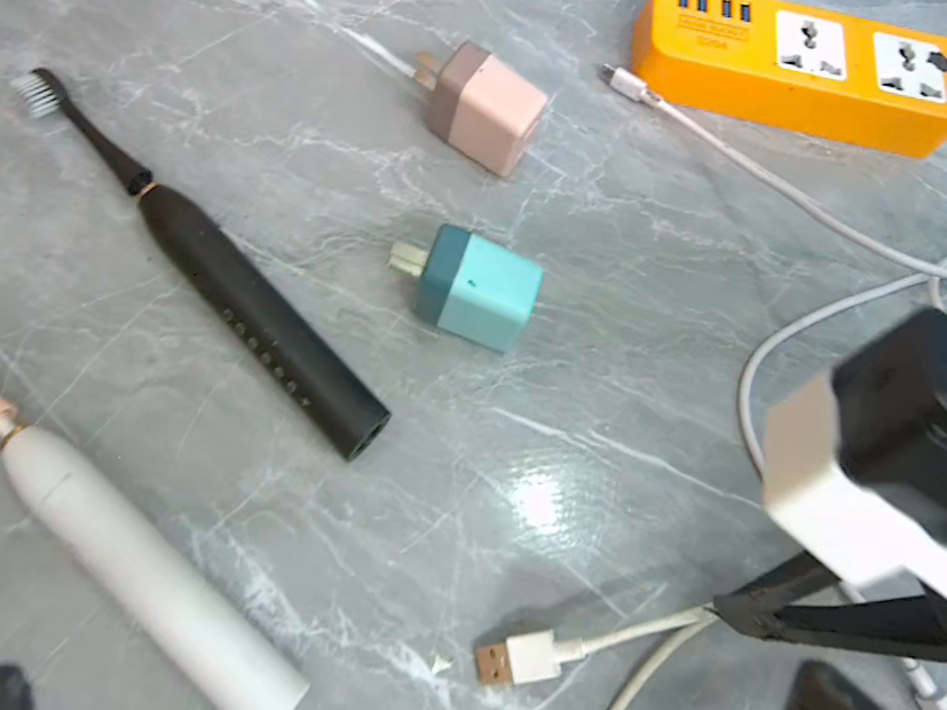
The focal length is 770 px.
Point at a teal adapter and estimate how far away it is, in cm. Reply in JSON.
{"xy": [480, 283], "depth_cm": 29.7}
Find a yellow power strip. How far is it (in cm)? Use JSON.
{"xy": [800, 68], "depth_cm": 37.0}
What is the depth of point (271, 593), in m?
0.28
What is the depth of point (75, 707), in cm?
26.4
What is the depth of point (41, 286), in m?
0.32
